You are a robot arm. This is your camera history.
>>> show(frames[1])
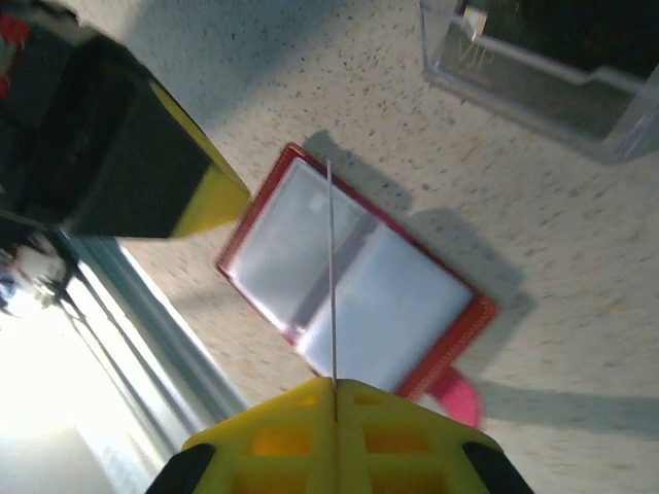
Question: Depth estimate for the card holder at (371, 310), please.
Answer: 22.6 centimetres

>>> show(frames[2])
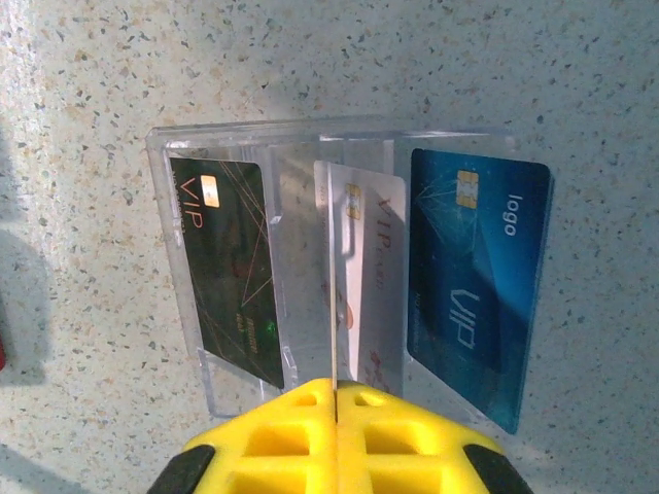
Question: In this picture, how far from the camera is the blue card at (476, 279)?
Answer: 12.8 centimetres

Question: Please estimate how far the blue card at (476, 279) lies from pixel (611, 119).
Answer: 11.4 centimetres

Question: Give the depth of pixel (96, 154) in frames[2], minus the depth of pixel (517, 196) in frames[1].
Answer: -4.1 centimetres

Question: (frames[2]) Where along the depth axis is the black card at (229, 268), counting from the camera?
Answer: 14.8 centimetres

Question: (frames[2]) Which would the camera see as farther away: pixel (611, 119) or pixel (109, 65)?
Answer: Pixel (611, 119)

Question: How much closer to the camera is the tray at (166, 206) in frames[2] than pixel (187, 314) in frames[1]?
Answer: 13.7 centimetres

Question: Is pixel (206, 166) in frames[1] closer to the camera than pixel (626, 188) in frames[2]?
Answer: Yep

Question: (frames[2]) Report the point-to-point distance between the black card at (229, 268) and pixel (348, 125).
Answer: 7.5 centimetres

